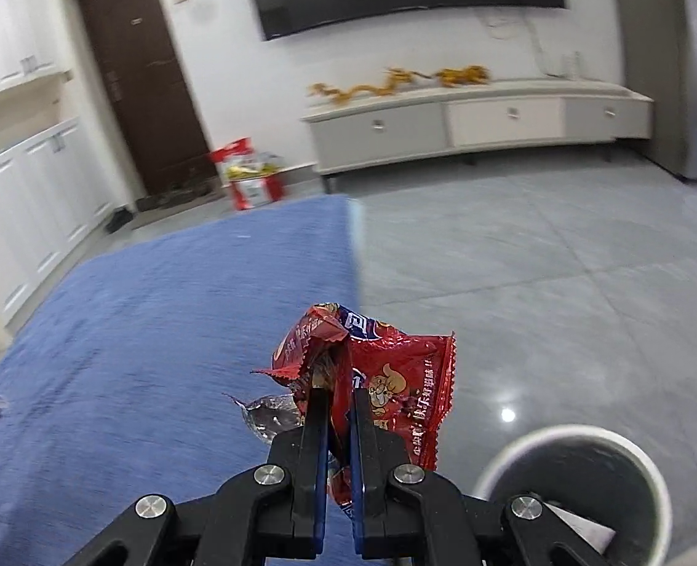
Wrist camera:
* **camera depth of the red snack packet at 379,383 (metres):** 0.12
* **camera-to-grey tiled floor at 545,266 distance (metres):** 1.03
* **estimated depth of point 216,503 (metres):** 0.06
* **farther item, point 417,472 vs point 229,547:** point 417,472
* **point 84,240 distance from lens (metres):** 2.19
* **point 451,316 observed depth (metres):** 0.96
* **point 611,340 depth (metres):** 0.75
